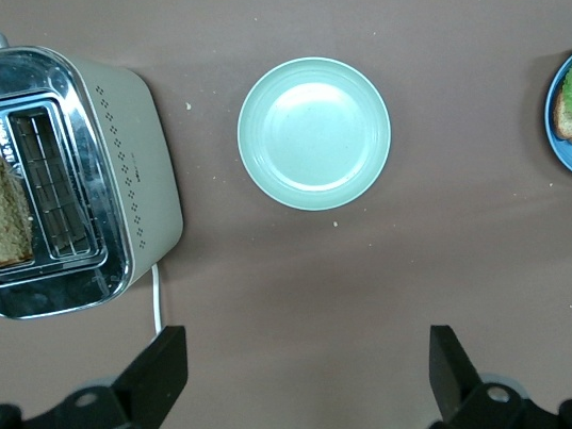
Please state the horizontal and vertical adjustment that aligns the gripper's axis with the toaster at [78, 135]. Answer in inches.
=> 8.7 in to the left; 3.2 in up
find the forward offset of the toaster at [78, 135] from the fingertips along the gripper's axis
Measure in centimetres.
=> 21.2 cm
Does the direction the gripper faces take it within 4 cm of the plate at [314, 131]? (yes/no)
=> No
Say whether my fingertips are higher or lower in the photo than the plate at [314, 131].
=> Lower
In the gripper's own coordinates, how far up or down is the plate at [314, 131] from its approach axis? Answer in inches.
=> 3.5 in up
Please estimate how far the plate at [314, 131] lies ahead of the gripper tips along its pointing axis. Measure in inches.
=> 15.7 in
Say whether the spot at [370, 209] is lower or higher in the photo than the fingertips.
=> Higher
